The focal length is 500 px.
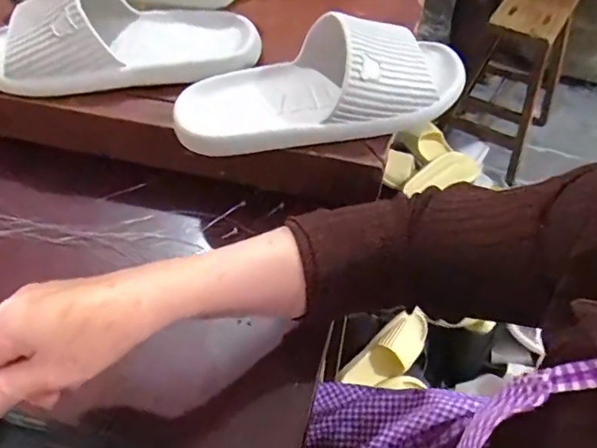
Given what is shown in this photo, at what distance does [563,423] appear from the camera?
0.801 feet

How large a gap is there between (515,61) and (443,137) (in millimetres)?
508

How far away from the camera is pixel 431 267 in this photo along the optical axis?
0.346m

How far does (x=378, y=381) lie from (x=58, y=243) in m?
0.788

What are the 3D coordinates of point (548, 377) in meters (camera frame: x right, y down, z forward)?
(0.116, 0.071, 0.234)

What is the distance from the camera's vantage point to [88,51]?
47.0cm

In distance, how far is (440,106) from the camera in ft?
1.499

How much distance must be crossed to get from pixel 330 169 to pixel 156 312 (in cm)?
21.9

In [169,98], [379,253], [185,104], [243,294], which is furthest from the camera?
[169,98]

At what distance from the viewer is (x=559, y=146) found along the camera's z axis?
5.500 feet

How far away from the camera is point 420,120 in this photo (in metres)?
0.453

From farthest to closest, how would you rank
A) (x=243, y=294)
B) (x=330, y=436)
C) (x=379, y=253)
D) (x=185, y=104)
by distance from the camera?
1. (x=330, y=436)
2. (x=185, y=104)
3. (x=379, y=253)
4. (x=243, y=294)

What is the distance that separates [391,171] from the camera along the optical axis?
137.9cm

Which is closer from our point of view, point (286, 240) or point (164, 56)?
point (286, 240)

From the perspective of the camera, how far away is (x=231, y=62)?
1.632 ft

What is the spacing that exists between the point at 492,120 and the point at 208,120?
1.231m

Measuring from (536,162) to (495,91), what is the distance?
1.283 feet

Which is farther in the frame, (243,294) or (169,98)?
(169,98)

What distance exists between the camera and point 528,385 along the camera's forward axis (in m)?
0.250

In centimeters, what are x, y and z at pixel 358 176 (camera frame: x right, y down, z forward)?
(5.4, -4.3, 45.4)

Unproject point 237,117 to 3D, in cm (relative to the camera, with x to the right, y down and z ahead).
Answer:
(-5.4, -9.4, 44.3)

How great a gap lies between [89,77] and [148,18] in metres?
0.090

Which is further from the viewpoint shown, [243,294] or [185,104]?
[185,104]
